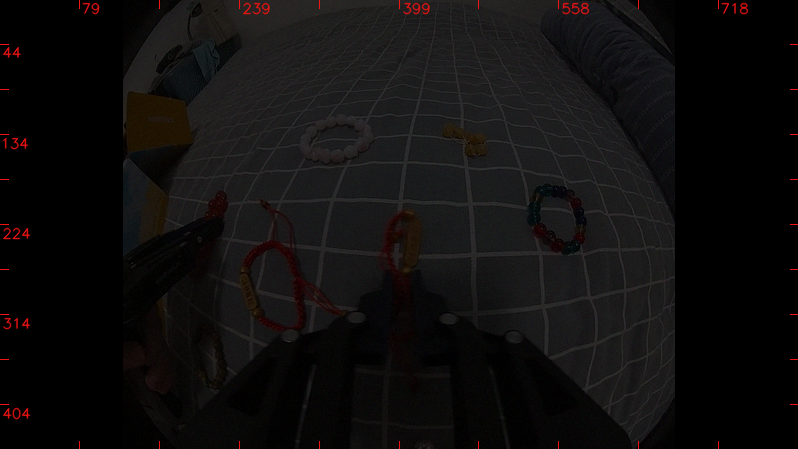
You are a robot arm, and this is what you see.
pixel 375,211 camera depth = 14 cm
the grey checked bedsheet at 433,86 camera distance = 24 cm
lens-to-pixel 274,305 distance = 12 cm
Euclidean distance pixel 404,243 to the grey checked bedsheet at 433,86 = 23 cm
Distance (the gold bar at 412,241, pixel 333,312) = 6 cm
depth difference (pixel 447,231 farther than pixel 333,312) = 2 cm
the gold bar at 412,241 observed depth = 13 cm
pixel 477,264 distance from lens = 13 cm
